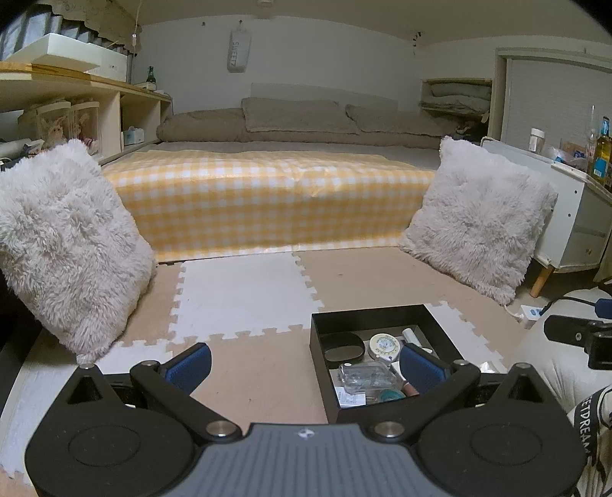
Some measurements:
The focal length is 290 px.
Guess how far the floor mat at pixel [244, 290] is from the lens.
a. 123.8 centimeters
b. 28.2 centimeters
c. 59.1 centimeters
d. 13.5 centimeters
c
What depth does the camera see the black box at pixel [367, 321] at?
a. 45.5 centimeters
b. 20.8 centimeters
a
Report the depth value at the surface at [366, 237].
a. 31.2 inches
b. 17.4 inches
a
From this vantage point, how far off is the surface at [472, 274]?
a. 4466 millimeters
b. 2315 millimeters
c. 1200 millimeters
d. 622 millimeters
d
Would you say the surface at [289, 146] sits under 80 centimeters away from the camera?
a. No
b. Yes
a
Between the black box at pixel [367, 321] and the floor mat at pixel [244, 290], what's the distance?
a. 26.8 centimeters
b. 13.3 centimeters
a
